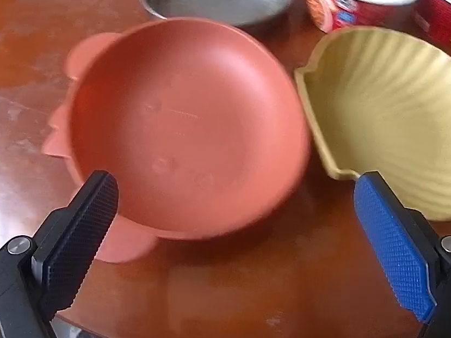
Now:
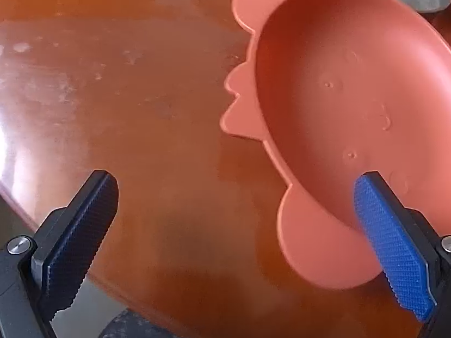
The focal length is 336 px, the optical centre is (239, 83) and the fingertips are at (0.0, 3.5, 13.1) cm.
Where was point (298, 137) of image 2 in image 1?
[118, 156]
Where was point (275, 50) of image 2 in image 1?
[101, 90]
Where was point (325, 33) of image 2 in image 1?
[150, 65]
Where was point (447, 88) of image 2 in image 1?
[257, 89]
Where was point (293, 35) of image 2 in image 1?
[122, 73]
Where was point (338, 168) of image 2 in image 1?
[148, 176]
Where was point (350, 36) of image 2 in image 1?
[172, 63]
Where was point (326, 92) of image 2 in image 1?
[145, 115]
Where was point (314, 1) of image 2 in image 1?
[139, 42]
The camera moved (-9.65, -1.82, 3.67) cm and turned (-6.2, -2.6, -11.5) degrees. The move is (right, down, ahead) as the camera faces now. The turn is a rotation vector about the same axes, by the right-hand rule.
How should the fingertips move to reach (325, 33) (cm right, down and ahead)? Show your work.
Same point in image 1: (150, 65)
Lens distortion: small
Corrected for the turn = (150, 65) rotated by (6.2, 2.6, 11.5) degrees = (174, 13)
Disparity in x = 174 - 325 = -151 px
Pixels from centre = 174 - 239 = -65 px
Depth = (focal length * move right - pixels from centre * move ahead) / disparity = (336 * (-9.65) - (-65) * 3.67) / (-151) = (-3242.4 - (-238.55)) / (-151) = -3003.85 / (-151) = 19.9 cm
Right of the camera: about 5.2 cm
Down from the camera: about -3.1 cm
From the fingertips = (right, down, depth) - fingertips = (5.2, -3.1, 19.9) - (0.0, 3.5, 13.1) = (5.2, -6.6, 6.8) cm
Would the fingertips close on that exact spot? no
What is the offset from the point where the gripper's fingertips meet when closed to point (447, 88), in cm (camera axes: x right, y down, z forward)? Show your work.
Same point in image 1: (257, 89)
Lens distortion: too large to triangulate
Depth by eye: about 17.2 cm
Right of the camera: about 12.3 cm
Down from the camera: about 0.3 cm
From the fingertips = (right, down, depth) - fingertips = (12.3, 0.3, 17.2) - (0.0, 3.5, 13.1) = (12.3, -3.2, 4.1) cm
Would the fingertips close on that exact spot? no
